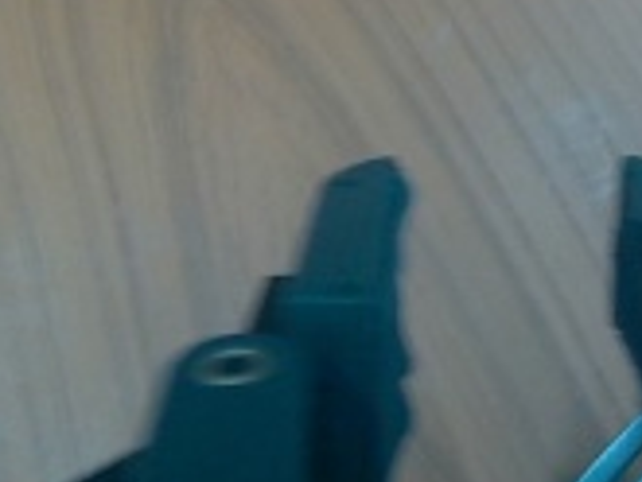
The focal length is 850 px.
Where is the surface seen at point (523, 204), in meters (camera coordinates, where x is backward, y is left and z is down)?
(-0.166, -0.041, -0.007)

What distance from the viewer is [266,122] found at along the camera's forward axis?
0.177 m

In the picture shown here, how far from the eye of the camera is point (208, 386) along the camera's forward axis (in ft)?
0.230

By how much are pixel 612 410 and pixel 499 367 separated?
0.022m

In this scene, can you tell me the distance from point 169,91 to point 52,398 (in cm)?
6.5

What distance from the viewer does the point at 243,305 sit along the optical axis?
0.163m

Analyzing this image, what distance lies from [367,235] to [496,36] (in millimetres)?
107

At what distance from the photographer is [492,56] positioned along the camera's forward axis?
17.8 centimetres

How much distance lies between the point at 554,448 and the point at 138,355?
0.077 metres

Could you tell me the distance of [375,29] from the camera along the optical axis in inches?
7.19

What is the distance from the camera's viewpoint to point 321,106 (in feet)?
0.581

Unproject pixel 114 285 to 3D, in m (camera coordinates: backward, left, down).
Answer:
(-0.167, 0.038, 0.008)

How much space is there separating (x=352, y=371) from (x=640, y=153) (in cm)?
11.4

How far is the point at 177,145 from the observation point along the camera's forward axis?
176mm

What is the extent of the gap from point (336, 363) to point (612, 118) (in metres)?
0.117

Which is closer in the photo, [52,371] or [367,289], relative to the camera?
[367,289]

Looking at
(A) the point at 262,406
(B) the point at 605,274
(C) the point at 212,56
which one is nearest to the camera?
(A) the point at 262,406

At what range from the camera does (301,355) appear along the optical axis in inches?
2.87

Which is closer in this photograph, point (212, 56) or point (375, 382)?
point (375, 382)

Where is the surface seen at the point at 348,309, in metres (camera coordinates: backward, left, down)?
(-0.077, -0.003, 0.006)

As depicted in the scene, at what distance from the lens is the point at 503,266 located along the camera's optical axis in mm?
162

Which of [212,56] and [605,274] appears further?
[212,56]

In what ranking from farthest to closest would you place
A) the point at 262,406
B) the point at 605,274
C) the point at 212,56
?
1. the point at 212,56
2. the point at 605,274
3. the point at 262,406
